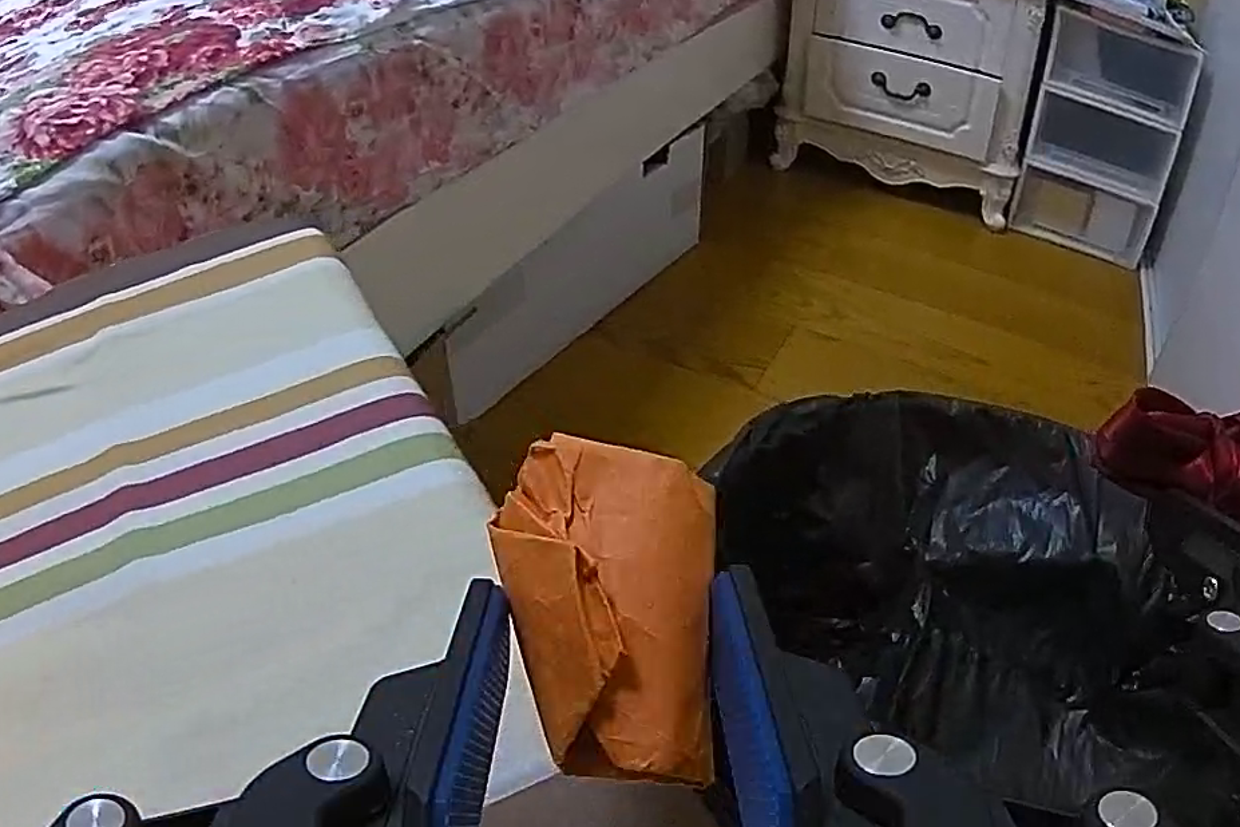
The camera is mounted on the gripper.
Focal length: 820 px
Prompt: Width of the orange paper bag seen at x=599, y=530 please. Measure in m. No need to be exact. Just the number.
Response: 0.03

